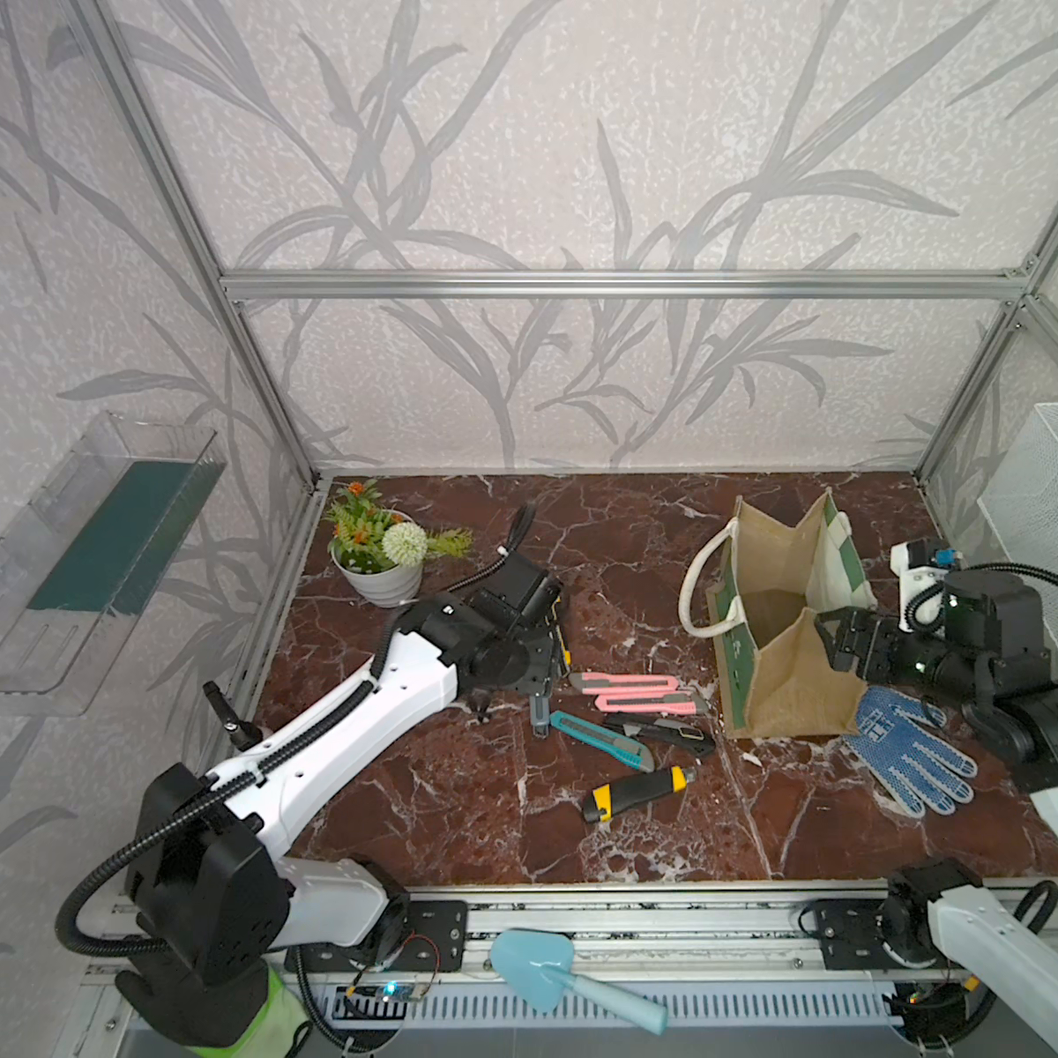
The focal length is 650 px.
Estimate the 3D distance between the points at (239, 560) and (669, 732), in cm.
73.8
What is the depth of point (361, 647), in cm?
100.2
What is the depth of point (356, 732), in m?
0.470
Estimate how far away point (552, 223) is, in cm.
91.3
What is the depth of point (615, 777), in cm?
87.4
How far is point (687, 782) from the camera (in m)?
0.860
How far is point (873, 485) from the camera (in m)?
1.220
